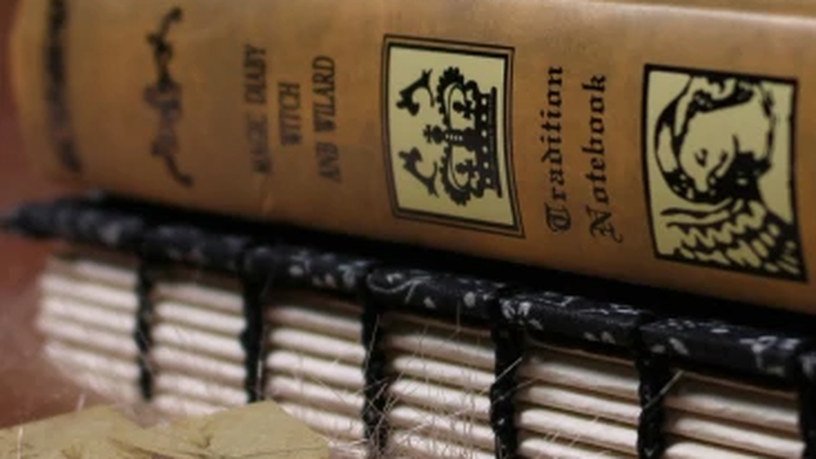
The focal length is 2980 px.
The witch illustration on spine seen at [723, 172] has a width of 1.6 cm.
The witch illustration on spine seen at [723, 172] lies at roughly 31.1 cm from the camera.
